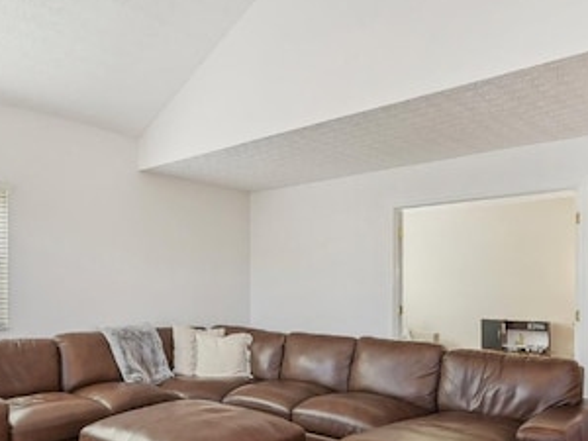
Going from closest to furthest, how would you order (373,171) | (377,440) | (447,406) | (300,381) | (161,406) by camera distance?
1. (377,440)
2. (161,406)
3. (447,406)
4. (300,381)
5. (373,171)

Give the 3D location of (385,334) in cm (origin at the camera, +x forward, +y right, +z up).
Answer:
(523, 87, -116)

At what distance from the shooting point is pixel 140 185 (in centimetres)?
528

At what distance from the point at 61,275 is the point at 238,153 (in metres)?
1.94

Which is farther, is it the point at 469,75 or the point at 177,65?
the point at 177,65

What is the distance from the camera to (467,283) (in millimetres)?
7430

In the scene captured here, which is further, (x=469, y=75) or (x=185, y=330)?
(x=185, y=330)

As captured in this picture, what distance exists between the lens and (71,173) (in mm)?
4661

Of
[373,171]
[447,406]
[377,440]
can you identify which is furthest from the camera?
[373,171]

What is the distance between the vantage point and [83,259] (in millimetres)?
4650

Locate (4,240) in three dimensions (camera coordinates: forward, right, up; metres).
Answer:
(4.07, -2.44, -0.17)

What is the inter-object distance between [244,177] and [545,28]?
3.23 m

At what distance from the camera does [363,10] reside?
373 cm

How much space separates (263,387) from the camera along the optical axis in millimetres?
4024

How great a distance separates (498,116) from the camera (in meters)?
3.92

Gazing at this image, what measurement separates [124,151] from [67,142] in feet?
2.02

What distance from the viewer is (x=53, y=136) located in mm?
4558

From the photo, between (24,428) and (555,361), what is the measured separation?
10.9 ft

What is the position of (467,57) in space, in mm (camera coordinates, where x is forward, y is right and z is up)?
(3277, 943, 884)

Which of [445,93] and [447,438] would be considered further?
[445,93]

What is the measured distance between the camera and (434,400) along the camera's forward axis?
3751mm

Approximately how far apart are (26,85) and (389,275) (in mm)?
3684

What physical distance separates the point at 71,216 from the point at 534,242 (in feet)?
18.3
